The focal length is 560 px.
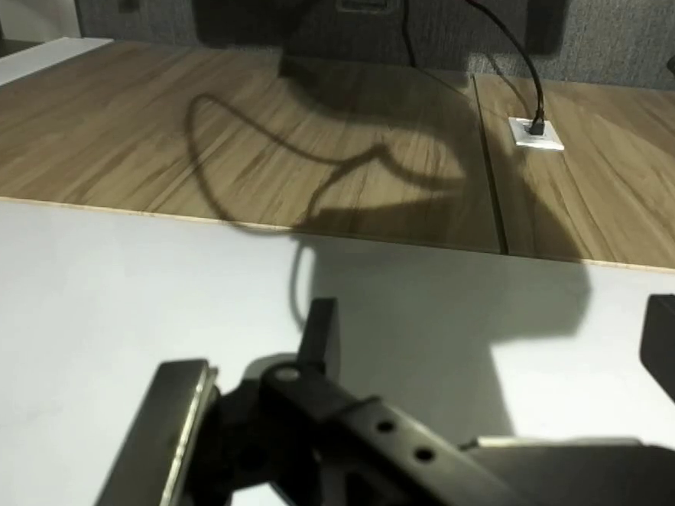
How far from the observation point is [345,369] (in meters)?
0.47

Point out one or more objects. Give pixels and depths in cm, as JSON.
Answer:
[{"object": "white socket", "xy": [537, 143], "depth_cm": 95.1}]

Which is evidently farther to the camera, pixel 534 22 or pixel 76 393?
pixel 534 22

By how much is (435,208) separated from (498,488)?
66.8 centimetres

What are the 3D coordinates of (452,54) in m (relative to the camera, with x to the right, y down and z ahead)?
(0.272, -0.467, 1.305)

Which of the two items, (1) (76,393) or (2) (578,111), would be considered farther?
(2) (578,111)

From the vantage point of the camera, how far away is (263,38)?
138.1 cm

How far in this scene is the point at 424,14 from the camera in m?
1.27

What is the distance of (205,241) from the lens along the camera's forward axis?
64.3 cm

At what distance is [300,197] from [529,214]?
11.88 inches

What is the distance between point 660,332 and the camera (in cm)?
14.4

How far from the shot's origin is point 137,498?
8.3 centimetres

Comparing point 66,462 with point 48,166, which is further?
point 48,166

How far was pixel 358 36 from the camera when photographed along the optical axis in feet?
4.34

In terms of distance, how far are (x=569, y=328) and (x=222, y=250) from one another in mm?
372

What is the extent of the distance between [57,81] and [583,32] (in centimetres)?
113.5

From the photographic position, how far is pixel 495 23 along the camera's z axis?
1.25 m

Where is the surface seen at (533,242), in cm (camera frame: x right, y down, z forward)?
(23.8, -1.3, 66.2)
